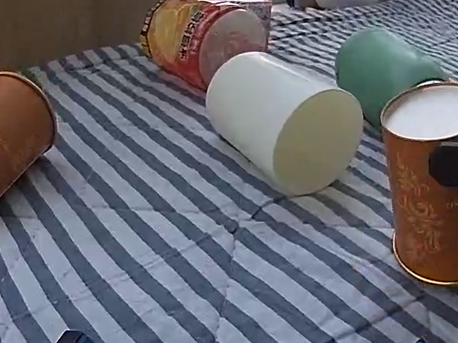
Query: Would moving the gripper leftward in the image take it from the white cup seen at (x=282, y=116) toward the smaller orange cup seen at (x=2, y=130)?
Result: Yes
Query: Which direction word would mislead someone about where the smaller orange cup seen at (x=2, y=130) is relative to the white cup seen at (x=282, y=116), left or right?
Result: Right
